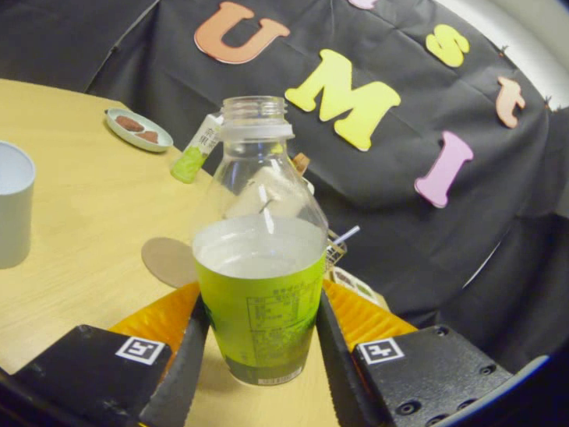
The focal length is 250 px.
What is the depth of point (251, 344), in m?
0.101
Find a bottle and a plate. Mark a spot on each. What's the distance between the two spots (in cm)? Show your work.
Bottle: pixel (259, 241), depth ≈ 9.5 cm
Plate: pixel (114, 112), depth ≈ 58.6 cm
Offset across the image ≈ 49.1 cm
Depth offset = 58.6 - 9.5 = 49.1 cm
Straight-line distance = √(offset across the image² + depth offset²) = √(49.1² + 49.1²) = 69.4 cm
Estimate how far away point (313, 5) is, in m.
0.702
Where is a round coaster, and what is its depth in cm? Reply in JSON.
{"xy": [166, 254], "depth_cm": 31.4}
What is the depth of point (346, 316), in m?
0.097
